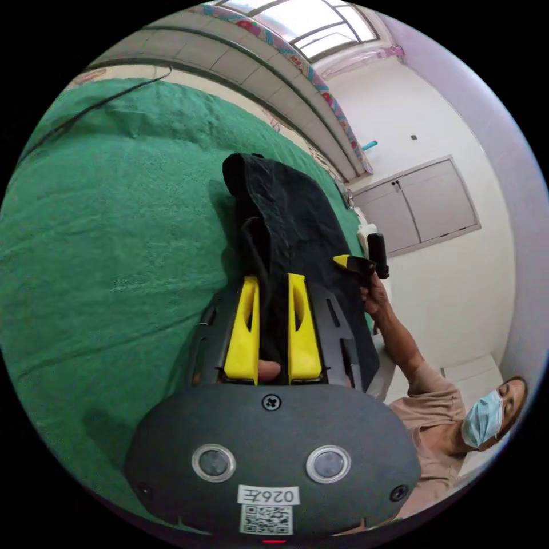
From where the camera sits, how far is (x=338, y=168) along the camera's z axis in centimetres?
184.5

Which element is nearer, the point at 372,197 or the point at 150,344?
the point at 150,344

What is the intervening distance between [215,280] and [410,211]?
2842 mm

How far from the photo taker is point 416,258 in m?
1.876

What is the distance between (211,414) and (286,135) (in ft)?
2.397

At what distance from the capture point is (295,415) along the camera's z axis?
42mm

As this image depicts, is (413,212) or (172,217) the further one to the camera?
(413,212)

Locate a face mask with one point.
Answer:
(483,417)

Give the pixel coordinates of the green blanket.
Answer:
[114, 229]

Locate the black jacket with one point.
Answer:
(291,211)

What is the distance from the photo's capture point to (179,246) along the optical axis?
0.422 feet

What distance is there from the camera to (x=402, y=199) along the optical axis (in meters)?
1.833

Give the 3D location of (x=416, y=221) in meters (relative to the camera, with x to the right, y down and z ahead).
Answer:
(2.086, -0.884, 1.778)

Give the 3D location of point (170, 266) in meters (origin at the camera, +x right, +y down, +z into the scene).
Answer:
(-0.091, -0.012, 0.119)

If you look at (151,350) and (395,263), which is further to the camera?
(395,263)

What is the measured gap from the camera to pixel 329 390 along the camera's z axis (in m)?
0.050

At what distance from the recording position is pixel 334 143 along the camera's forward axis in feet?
4.233

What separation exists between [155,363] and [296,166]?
49.8 cm

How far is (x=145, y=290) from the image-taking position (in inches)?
3.94

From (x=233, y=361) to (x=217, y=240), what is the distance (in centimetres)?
12.9
